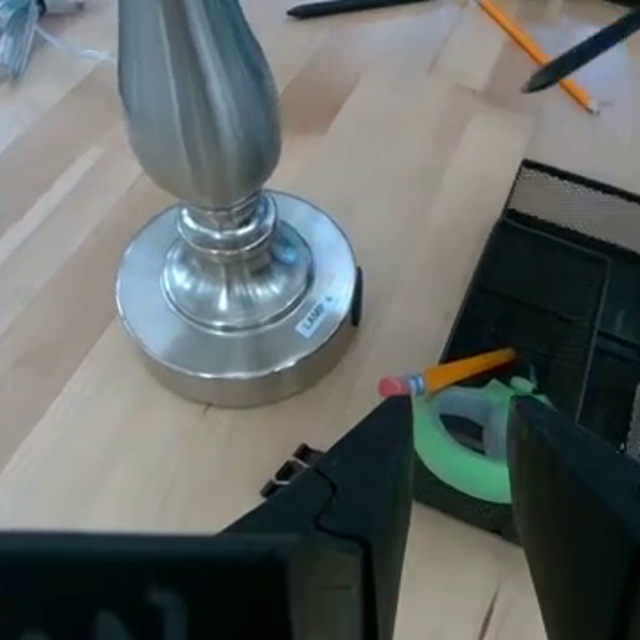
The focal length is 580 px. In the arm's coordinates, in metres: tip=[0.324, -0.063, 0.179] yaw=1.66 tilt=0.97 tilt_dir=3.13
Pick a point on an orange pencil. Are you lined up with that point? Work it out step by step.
Orange pencil: pixel (450, 374)
Spot straight below the gripper: (359, 603)
Offset right in the image ≈ 0.025 m
Offset up in the image ≈ 0.064 m
Image right, in the arm's axes = (cos(yaw), sin(yaw)) = (cos(1.66), sin(1.66)) = (-0.089, 0.996)
Image up, in the arm's axes = (-sin(yaw), cos(yaw)) = (-0.996, -0.089)
Move = offset right × image right + offset up × image up = 0.025 × (-0.089, 0.996) + 0.064 × (-0.996, -0.089) = (-0.066, 0.019) m
Target = tip + move = (0.324, -0.063) + (-0.066, 0.019) = (0.258, -0.044) m
Length of the move = √((-0.066)² + 0.019²) = 0.069 m
Lined up (within 0.02 m)? 0.069 ≥ 0.02, so no
